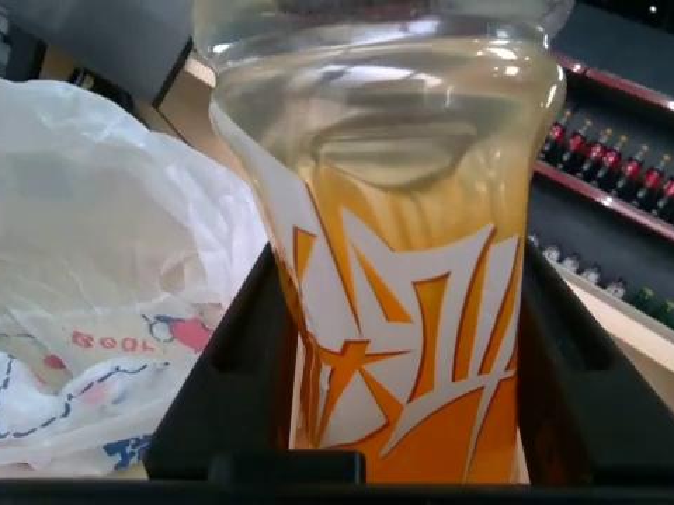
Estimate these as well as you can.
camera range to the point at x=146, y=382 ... 236 mm
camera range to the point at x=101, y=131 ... 363 mm
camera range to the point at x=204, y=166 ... 407 mm
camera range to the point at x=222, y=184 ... 418 mm
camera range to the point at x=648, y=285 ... 1670 mm
